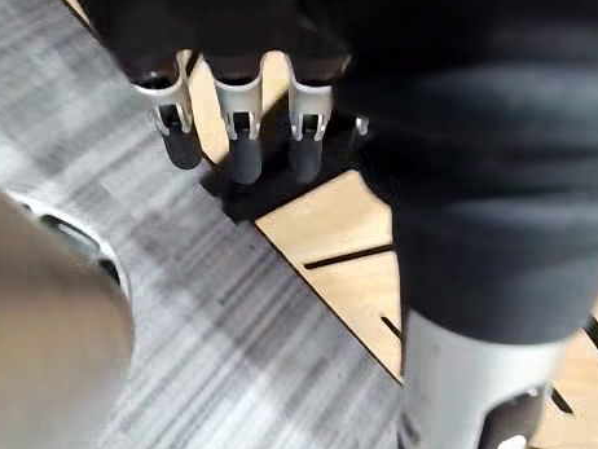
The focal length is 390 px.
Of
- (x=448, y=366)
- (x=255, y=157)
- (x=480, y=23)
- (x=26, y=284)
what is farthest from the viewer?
(x=255, y=157)

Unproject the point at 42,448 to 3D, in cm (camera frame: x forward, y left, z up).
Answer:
(12.1, 8.6, -7.5)

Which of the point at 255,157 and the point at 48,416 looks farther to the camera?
the point at 255,157

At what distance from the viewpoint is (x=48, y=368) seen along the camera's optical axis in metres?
0.123

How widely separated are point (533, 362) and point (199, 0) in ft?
0.285

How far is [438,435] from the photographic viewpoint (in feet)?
0.252

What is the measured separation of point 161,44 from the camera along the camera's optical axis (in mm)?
87

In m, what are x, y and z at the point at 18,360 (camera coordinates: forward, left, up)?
(0.110, 0.083, -0.040)

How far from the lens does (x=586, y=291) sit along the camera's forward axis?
2.62 inches

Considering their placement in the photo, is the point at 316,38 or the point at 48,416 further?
the point at 48,416

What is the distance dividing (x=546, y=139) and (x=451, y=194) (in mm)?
13

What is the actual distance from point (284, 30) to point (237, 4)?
12mm

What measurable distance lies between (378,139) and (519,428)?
0.207 ft

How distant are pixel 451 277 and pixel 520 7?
37 millimetres

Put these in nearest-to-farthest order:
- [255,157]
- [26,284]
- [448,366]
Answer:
[448,366], [26,284], [255,157]

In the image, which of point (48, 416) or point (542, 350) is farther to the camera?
point (48, 416)

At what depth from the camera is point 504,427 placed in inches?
2.89

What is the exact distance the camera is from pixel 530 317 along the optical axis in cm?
6.4

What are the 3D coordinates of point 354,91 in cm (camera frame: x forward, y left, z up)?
(6.5, -0.9, 2.1)

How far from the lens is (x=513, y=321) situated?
64 mm

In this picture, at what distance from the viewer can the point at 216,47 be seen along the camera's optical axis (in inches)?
3.47

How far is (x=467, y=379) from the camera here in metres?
0.069

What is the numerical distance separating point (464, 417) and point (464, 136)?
5.3 centimetres
